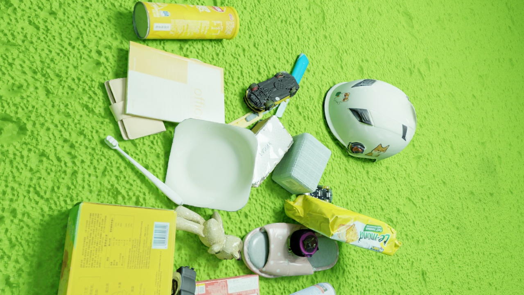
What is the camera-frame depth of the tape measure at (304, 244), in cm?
77.7
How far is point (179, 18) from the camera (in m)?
0.74
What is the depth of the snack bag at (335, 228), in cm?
83.7
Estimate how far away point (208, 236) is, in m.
0.67
